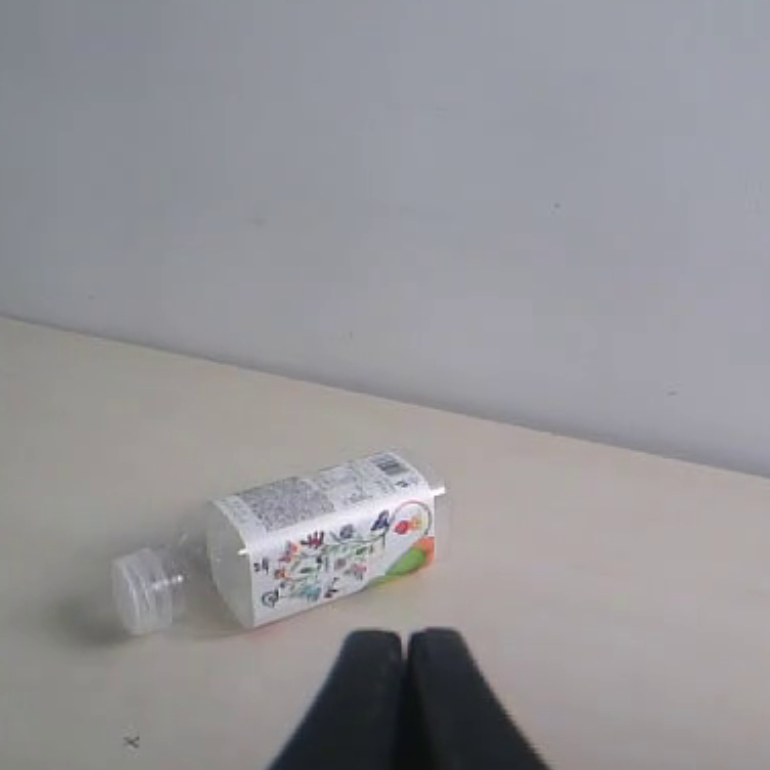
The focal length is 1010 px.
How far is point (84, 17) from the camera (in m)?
0.767
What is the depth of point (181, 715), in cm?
47.9
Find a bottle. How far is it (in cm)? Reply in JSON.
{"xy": [300, 543], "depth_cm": 51.7}
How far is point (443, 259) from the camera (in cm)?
73.1
